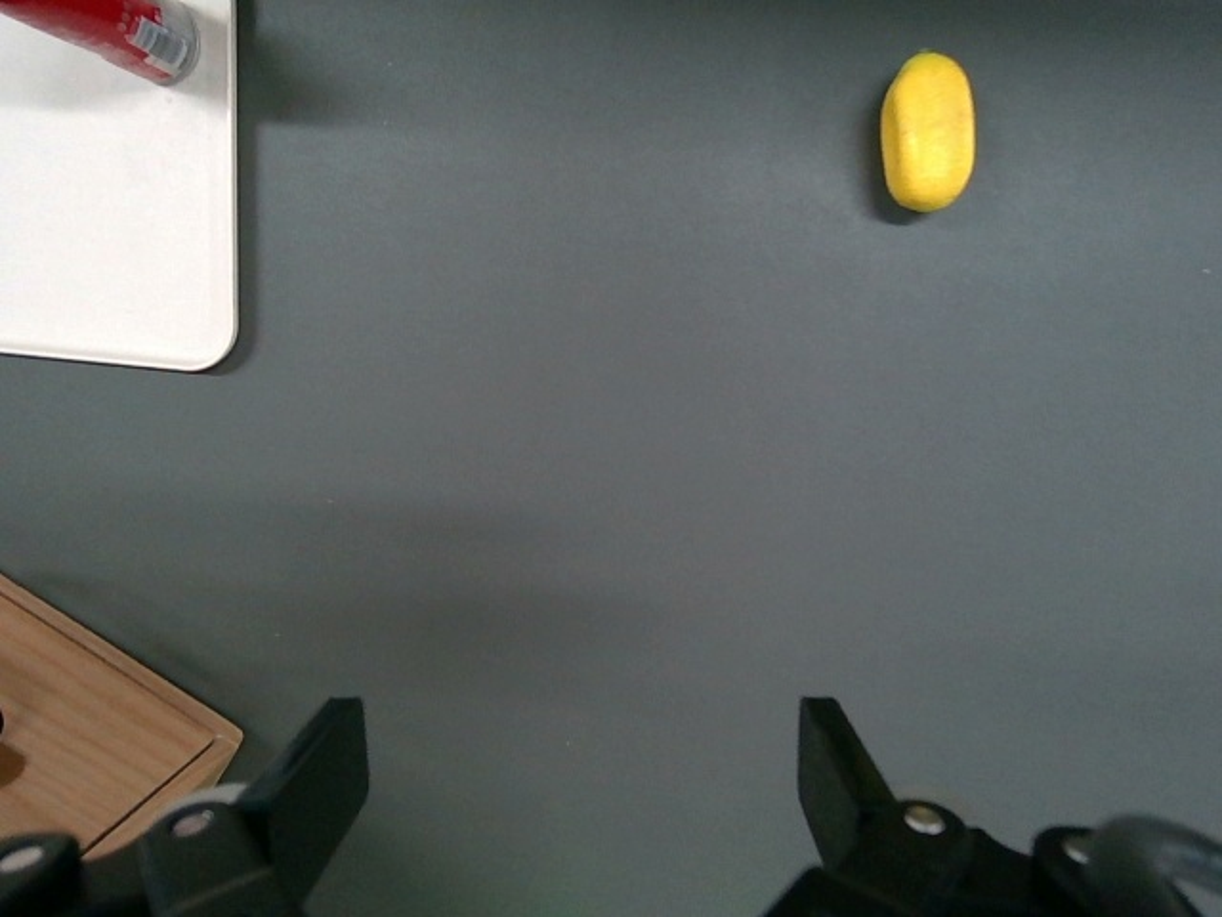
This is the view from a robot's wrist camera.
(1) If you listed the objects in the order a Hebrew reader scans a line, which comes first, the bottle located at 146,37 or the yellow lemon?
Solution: the yellow lemon
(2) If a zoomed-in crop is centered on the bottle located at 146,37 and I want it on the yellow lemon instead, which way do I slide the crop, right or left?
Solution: right
